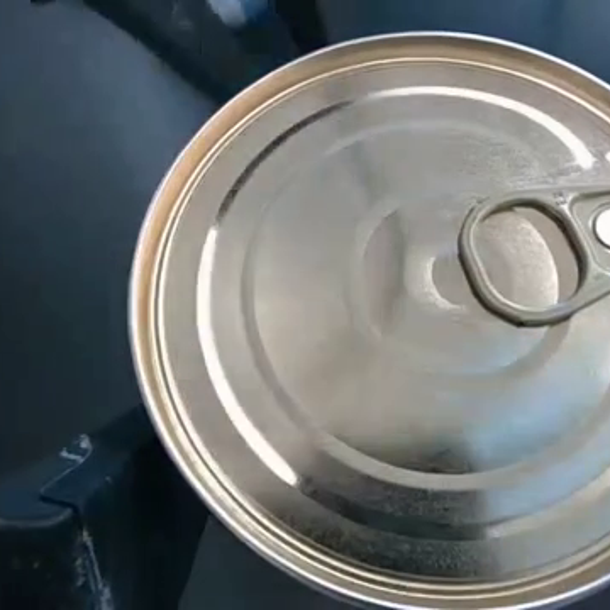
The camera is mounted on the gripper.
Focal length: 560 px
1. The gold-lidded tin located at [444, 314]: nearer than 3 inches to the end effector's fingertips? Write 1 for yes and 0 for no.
1
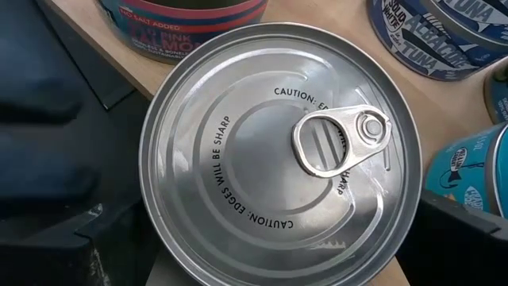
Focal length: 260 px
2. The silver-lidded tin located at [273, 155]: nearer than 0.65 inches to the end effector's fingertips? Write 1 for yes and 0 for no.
0
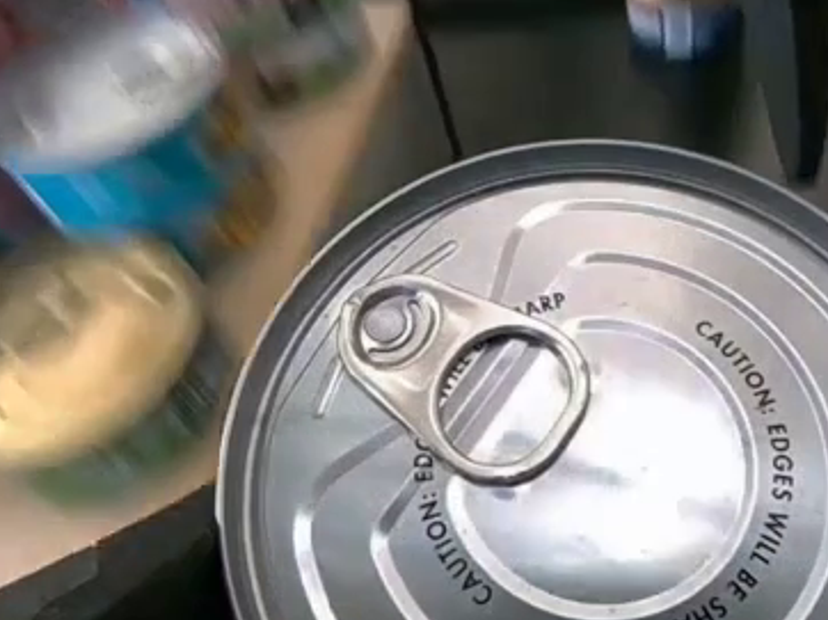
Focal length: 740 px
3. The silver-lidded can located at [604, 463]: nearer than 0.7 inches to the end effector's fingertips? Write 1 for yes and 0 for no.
0
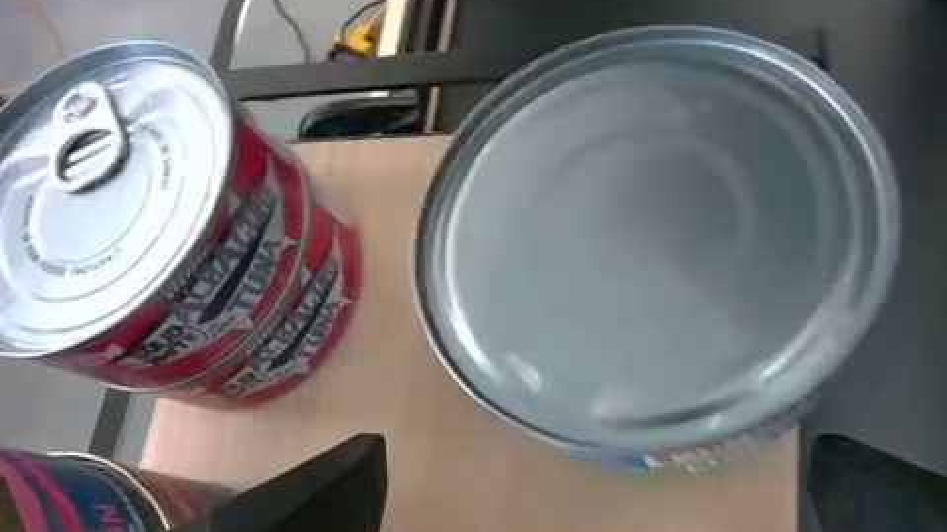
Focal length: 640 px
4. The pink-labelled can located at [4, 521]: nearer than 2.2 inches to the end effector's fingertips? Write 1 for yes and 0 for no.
0
